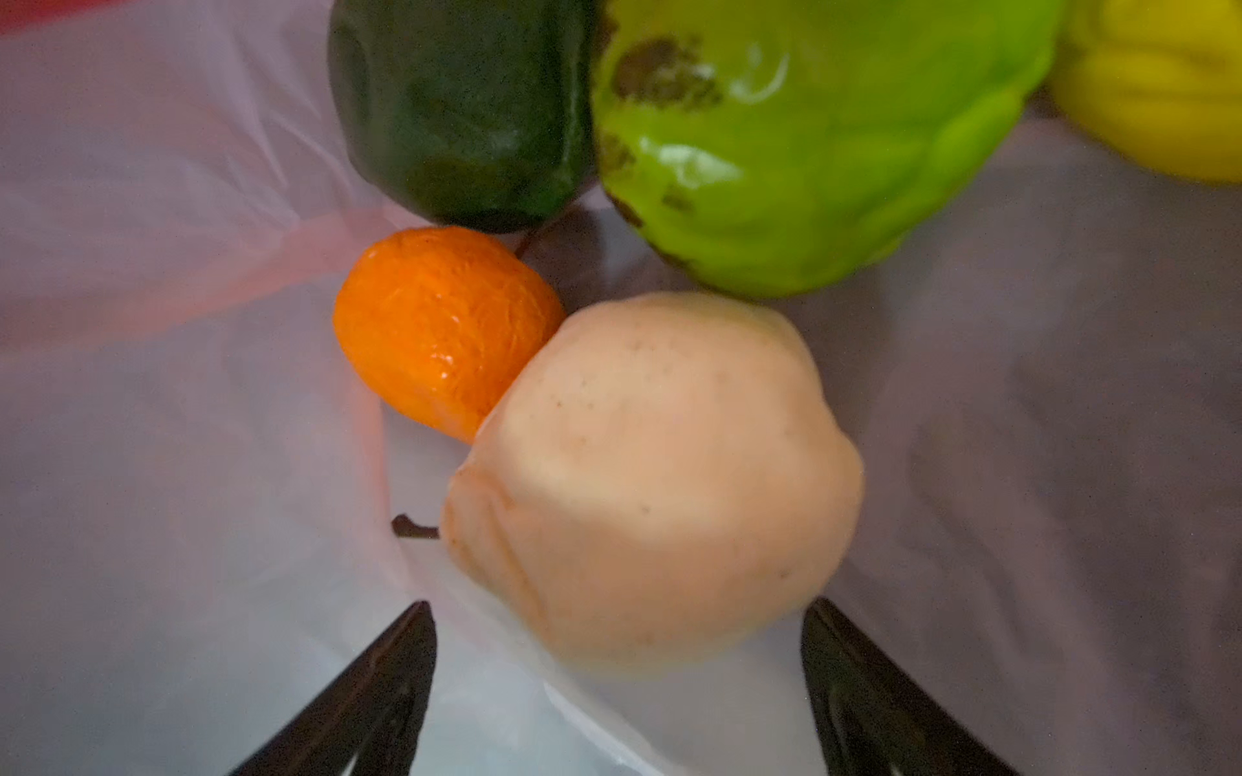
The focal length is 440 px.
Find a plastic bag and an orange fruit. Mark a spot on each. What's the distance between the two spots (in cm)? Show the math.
Plastic bag: at (1028, 357), depth ≈ 9.2 cm
Orange fruit: at (446, 313), depth ≈ 9.7 cm
Gap in the image plane ≈ 12.5 cm
Depth gap = 9.7 - 9.2 = 0.5 cm
Distance = √(gap in the image plane² + depth gap²) = √(12.5² + 0.5²) = 12.5 cm
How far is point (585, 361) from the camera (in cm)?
7.6
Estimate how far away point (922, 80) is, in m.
0.058
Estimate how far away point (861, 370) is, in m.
0.105
